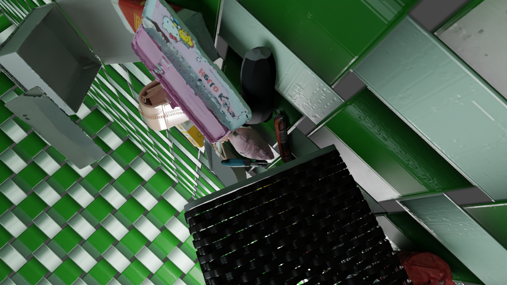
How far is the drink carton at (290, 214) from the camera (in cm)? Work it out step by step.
Edges: (269, 217), (310, 213)
Real size parallel to the image plane ≈ 9.5 cm
Size in the image = √((310 - 269)² + (217 - 213)²) = 41 px
Focal length ≈ 360 px
Depth = focal length · real size / size in the image = 360 · 9.5 / 41 = 83.4 cm
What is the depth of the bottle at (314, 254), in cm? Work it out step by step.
Edges: (317, 233), (317, 268)
Real size parallel to the image plane ≈ 8.3 cm
Size in the image = 268 - 233 = 35 px
Depth = focal length · real size / size in the image = 360 · 8.3 / 35 = 85.4 cm
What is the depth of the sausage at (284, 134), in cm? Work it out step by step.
Edges: (278, 112), (286, 162)
Real size parallel to the image plane ≈ 8.2 cm
Size in the image = √((286 - 278)² + (162 - 112)²) = 51 px
Depth = focal length · real size / size in the image = 360 · 8.2 / 51 = 57.9 cm
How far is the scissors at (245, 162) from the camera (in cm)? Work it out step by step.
Edges: (220, 163), (269, 163)
Real size parallel to the image plane ≈ 9.7 cm
Size in the image = 269 - 220 = 49 px
Depth = focal length · real size / size in the image = 360 · 9.7 / 49 = 71.3 cm
